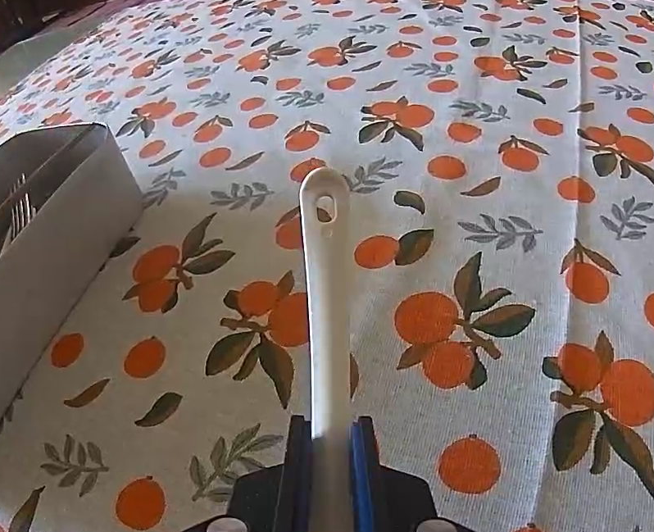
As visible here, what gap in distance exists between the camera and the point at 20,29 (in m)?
1.532

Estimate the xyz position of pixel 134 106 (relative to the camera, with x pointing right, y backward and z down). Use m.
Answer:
(-0.168, -0.409, -0.144)

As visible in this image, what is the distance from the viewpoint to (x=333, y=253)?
0.145m

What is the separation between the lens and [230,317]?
0.217m

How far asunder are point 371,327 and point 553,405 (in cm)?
7.7

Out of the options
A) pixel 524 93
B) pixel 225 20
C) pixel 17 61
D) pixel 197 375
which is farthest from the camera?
pixel 17 61

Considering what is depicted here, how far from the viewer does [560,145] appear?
0.264m

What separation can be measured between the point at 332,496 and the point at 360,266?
0.430ft

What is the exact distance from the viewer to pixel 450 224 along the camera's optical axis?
23.3 centimetres

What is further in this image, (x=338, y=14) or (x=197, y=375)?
(x=338, y=14)

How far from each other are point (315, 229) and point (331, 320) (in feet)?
0.093

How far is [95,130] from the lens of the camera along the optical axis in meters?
0.270

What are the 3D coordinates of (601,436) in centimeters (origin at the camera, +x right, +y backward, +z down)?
(9.6, -15.0, 5.7)

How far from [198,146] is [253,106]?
0.054 metres

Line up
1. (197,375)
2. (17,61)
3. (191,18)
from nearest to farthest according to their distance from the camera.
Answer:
1. (197,375)
2. (191,18)
3. (17,61)

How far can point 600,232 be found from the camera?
21.4cm

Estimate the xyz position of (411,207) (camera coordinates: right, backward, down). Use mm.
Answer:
(41, -245, -29)

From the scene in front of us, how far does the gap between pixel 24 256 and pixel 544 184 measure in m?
0.260

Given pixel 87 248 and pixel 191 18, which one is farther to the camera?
pixel 191 18

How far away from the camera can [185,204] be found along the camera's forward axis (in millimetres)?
284

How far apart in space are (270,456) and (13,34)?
2.045m

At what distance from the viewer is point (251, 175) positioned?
0.291 meters

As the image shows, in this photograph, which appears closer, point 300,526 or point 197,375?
point 300,526
